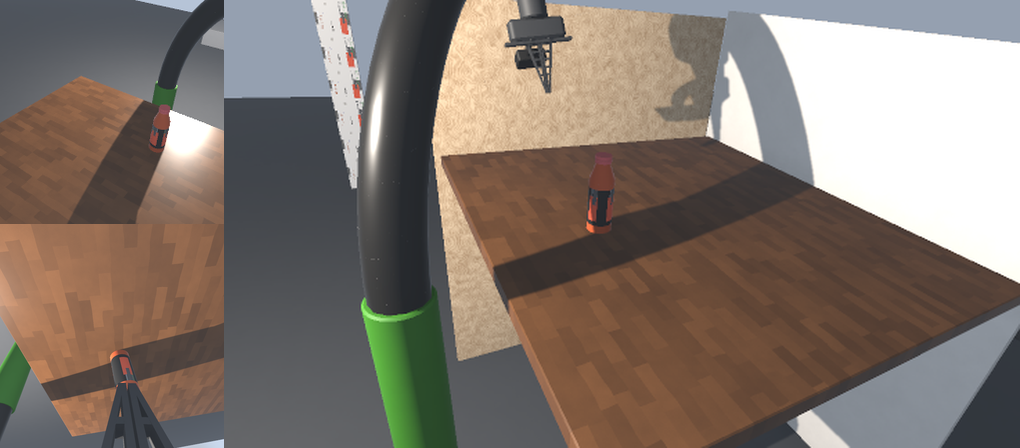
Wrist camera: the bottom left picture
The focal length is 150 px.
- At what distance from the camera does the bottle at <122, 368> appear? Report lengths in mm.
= 307
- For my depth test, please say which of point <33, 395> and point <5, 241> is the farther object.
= point <33, 395>
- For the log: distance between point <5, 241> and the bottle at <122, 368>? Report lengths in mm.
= 280
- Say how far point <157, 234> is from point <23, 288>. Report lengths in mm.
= 223
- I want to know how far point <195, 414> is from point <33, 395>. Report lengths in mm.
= 1607
